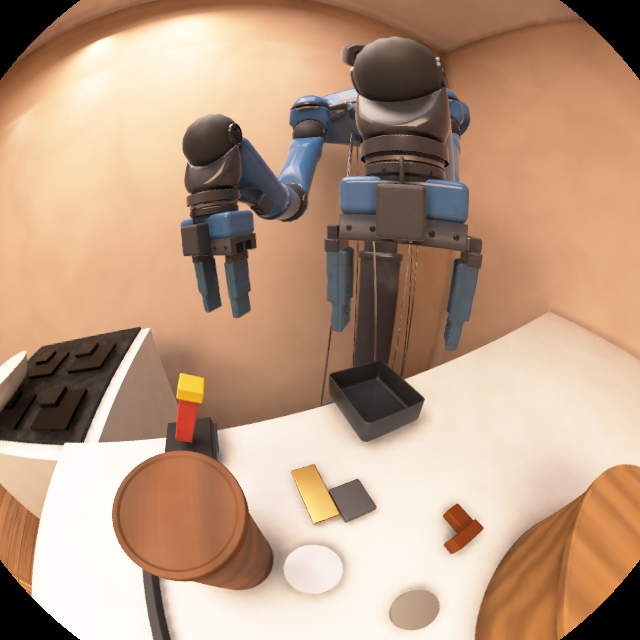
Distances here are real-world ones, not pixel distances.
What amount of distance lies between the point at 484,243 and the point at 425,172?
1.477m

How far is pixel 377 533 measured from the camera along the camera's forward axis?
7.91 inches

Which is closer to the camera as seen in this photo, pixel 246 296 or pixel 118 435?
pixel 246 296

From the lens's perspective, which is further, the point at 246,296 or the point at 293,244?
the point at 293,244

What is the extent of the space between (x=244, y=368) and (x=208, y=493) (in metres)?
1.140

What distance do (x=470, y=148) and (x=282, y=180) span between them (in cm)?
140.2

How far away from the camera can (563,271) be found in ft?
2.457

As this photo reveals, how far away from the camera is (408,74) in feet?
0.313

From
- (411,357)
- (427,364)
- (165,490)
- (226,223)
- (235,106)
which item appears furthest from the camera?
(427,364)

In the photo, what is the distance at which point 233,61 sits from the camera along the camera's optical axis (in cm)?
58.3

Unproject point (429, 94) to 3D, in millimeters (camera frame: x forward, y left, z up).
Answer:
(107, -80, 164)

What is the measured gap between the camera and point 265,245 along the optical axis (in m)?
1.018

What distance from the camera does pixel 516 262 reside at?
1017mm

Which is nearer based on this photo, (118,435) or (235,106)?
(118,435)

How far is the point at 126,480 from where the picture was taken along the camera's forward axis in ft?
0.359

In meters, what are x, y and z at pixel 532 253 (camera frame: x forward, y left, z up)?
(0.907, -1.144, 0.358)

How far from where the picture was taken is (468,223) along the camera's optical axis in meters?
1.273

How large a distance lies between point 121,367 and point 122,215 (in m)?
0.668

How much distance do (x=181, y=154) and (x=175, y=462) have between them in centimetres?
108.5

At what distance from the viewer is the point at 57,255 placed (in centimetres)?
60.3

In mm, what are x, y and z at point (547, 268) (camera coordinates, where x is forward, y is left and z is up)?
(837, -1185, 268)

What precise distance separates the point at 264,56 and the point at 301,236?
975mm

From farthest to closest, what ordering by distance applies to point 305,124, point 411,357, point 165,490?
point 411,357
point 305,124
point 165,490
